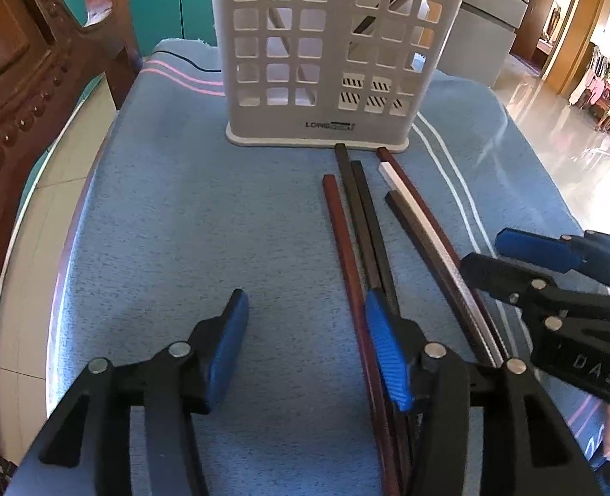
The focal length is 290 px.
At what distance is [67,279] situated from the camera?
9.8cm

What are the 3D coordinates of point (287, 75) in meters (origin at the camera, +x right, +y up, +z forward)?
(-0.010, 0.098, 0.142)

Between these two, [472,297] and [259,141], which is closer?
[472,297]

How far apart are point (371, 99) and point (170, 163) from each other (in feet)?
0.433

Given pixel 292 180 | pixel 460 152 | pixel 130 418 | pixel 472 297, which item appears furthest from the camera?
pixel 460 152

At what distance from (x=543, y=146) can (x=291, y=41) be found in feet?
6.417

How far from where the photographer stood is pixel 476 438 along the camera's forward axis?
3.78 inches

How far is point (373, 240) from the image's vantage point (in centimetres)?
14.7

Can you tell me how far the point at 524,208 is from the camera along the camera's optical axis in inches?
6.82

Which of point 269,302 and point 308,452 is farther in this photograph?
point 269,302

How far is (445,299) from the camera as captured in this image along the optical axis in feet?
0.444

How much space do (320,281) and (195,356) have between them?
0.243ft

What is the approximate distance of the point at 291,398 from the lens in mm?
106

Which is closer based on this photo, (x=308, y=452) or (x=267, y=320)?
(x=308, y=452)

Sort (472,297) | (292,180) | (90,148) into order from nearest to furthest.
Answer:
(472,297), (292,180), (90,148)

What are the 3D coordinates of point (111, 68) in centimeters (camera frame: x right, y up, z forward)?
(-17.0, 15.1, 16.9)

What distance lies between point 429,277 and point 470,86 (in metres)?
0.218

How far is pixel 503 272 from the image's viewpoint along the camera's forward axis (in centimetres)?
11.1

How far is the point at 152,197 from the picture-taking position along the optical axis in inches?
5.57

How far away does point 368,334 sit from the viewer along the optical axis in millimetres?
122

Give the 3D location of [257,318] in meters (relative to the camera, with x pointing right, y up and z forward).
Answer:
(-0.021, -0.031, 0.123)

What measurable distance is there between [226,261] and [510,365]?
0.414ft

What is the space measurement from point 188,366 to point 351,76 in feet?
0.535
